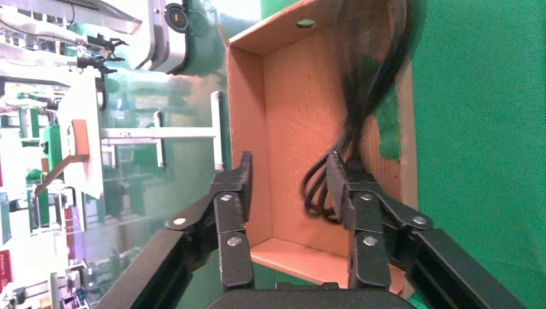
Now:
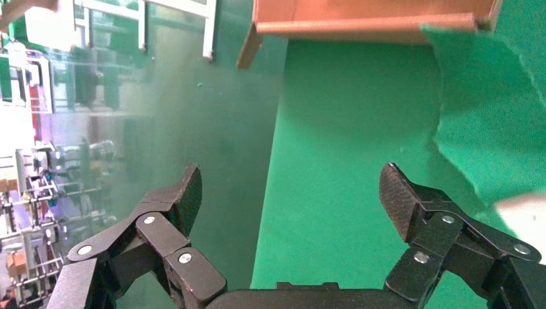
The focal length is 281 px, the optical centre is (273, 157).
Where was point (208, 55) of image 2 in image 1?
[219, 165]
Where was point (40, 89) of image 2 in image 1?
[74, 209]
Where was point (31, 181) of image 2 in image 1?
[65, 304]
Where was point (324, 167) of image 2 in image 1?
out of view
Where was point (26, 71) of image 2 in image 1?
[62, 195]
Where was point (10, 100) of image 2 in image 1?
[48, 225]
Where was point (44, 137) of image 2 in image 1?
[77, 255]
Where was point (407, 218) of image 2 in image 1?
on the gripper
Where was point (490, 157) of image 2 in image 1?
out of view
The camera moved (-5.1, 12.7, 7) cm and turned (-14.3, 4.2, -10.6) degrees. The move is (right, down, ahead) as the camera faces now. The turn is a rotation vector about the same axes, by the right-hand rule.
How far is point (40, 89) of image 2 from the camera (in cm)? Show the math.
Match in image 1: (74, 209)
Lens distortion: small
Corrected for the turn = (74, 209) rotated by (14.3, -4.2, 10.6) degrees = (41, 98)
Shift in y = 98 - 89 = 9 px, too small to triangulate
Depth ≈ 367.7 cm
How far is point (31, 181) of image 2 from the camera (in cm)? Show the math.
Match in image 1: (65, 304)
Lens distortion: small
Corrected for the turn = (65, 304) rotated by (14.3, -4.2, 10.6) degrees = (32, 190)
Shift in y = 190 - 181 = 9 px, too small to triangulate
Depth ≈ 355.5 cm
